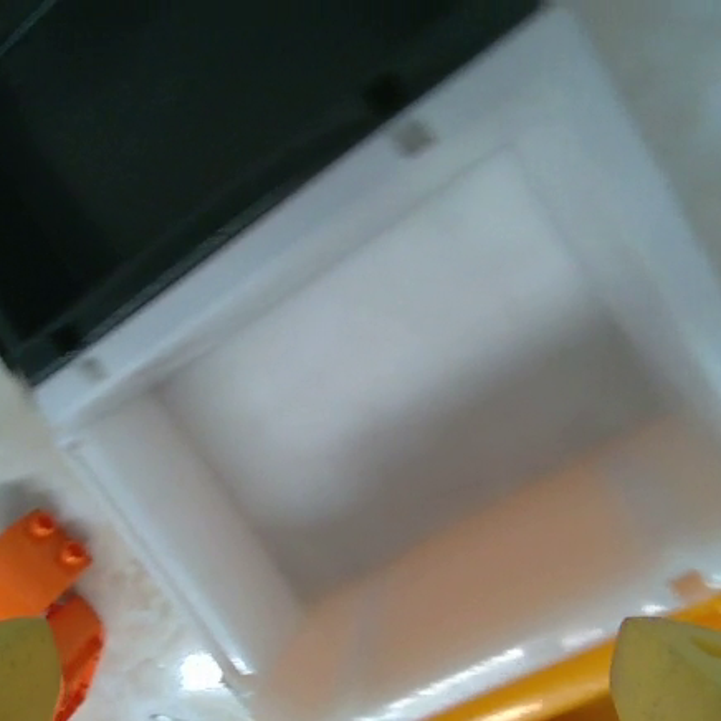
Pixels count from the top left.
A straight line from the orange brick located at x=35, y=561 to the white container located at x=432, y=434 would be 156 millimetres long.
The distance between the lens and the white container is 221 millimetres.
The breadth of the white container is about 121 millimetres.
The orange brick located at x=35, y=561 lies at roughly 245 millimetres from the camera.
